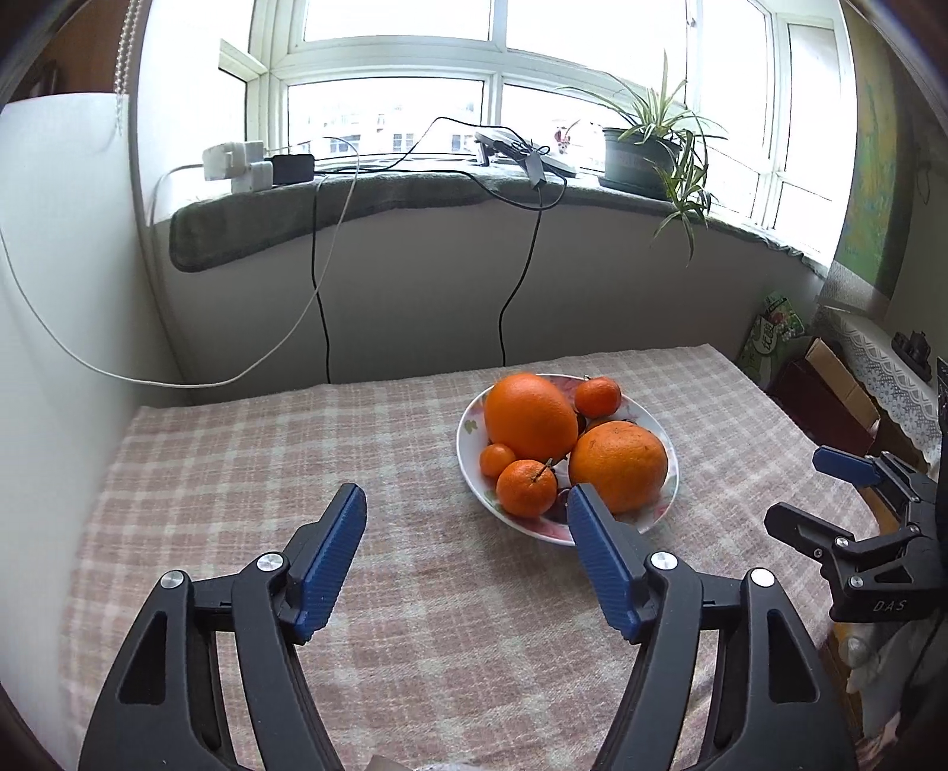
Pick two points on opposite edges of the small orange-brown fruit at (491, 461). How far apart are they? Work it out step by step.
Actual size ≈ 2.5 cm
Edge pixels: (481, 472), (507, 447)
Apparent size = sqrt((507 - 481)^2 + (472 - 447)^2) = 36 px
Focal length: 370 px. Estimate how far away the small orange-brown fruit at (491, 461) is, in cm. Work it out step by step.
Depth = focal length * actual size / apparent size = 370 * 2.5 / 36 = 25.7 cm
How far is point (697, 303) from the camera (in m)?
0.605
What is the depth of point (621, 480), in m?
0.213
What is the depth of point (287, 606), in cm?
6.2
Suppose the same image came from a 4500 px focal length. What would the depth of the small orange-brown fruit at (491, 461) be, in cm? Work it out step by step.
Depth = focal length * actual size / apparent size = 4500 * 2.5 / 36 = 312.5 cm
